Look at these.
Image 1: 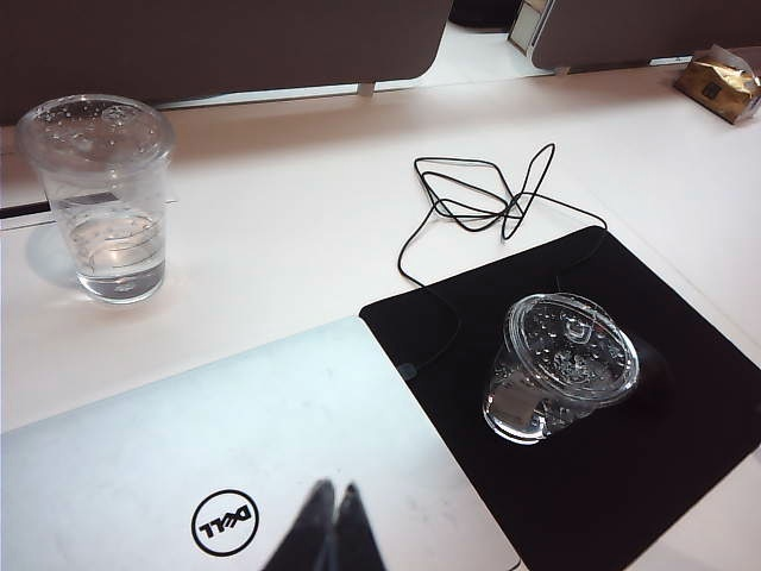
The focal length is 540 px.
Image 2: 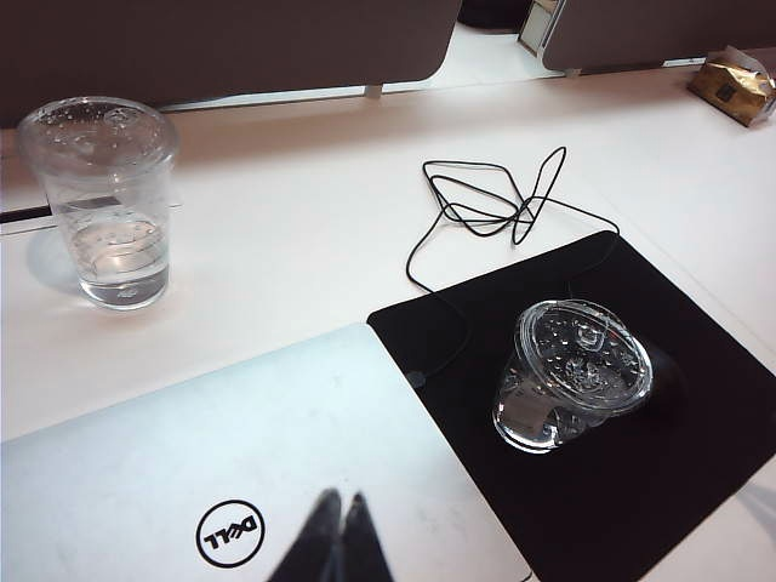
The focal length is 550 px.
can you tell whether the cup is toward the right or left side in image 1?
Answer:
right
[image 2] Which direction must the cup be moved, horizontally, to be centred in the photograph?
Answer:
right
